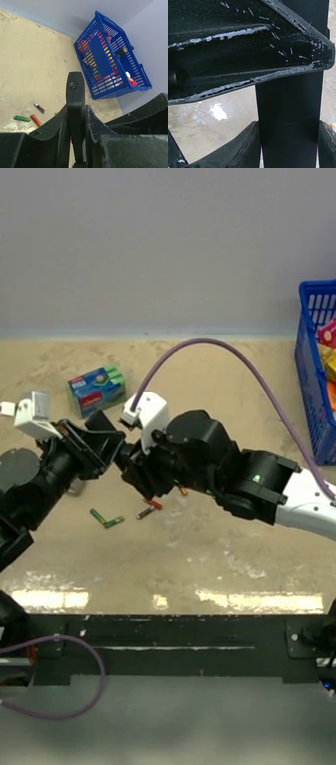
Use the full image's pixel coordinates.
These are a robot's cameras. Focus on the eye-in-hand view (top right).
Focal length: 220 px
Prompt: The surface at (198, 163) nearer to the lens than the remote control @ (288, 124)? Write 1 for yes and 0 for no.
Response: 1

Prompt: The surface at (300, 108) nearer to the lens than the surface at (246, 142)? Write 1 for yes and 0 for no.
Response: 0

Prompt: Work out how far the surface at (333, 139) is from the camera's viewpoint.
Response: 0.100 metres

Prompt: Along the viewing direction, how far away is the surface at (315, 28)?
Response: 0.103 metres

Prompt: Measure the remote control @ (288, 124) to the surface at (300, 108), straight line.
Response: 0.013 metres

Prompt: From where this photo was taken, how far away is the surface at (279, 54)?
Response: 0.101 metres

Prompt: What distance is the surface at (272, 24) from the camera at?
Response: 0.094 metres

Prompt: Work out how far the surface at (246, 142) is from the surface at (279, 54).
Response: 0.044 metres

